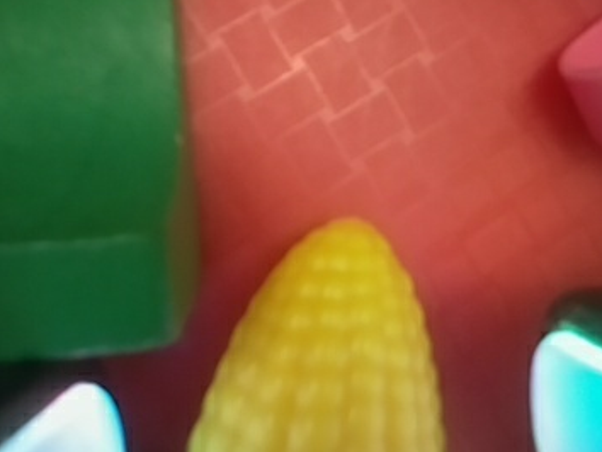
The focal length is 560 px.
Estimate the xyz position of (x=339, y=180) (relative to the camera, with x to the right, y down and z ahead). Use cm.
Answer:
(0.5, -0.6, 7.7)

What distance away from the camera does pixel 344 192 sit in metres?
0.077

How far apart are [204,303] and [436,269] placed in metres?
0.032

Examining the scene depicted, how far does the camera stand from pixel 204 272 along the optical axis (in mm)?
76

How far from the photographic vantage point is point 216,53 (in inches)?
2.90

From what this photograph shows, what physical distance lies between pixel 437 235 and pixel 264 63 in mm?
34

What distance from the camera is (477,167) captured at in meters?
0.078

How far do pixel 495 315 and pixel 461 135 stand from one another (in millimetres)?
26

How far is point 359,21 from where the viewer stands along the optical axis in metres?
0.075

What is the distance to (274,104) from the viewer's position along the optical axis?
7.5 cm

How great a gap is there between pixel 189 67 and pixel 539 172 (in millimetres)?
52

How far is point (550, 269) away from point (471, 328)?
0.048 ft

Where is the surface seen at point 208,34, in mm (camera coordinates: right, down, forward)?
(-12, -25, 73)

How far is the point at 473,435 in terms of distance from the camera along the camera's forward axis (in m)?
0.082

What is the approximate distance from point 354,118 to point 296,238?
0.018 metres

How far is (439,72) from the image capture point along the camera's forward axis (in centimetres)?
7.7

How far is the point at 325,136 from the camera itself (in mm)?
76

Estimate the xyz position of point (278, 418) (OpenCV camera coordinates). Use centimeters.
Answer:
(-0.2, 1.9, 5.6)
